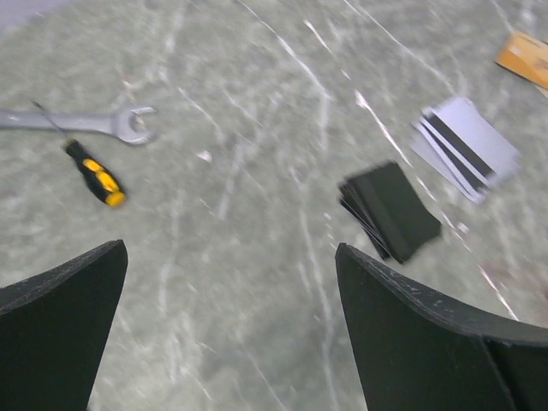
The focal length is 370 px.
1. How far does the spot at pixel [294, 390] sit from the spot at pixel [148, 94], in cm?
32.9
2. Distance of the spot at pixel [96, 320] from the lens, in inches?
4.6
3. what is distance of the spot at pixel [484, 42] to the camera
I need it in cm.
43.9
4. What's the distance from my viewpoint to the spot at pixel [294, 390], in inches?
12.1
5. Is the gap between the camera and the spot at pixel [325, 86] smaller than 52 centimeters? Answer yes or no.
Yes.
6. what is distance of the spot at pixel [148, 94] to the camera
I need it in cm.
39.7
